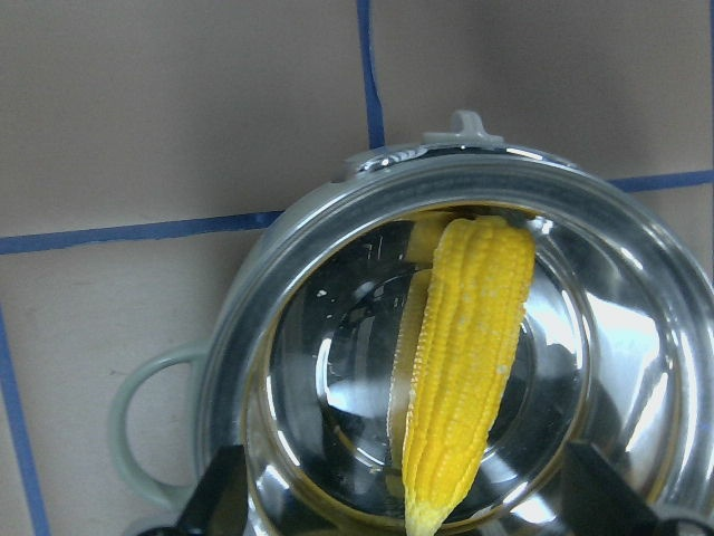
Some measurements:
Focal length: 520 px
Centering the claw on the corn seen at (x=484, y=257) means moving it 46 millimeters to the right and 54 millimeters up.
The scene depth at the corn seen at (x=484, y=257) is 245 millimeters.
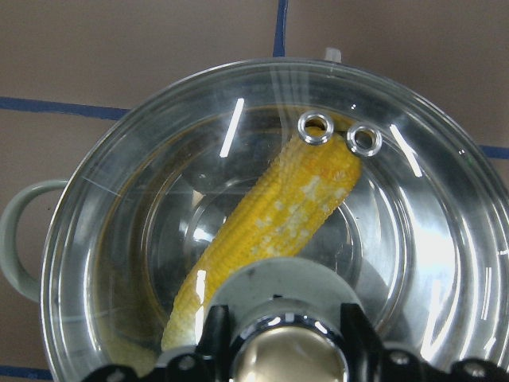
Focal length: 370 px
Centering the claw on the pot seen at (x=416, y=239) means moving it 95 millimeters to the right and 16 millimeters up.
The scene depth at the corn is 221 millimeters.
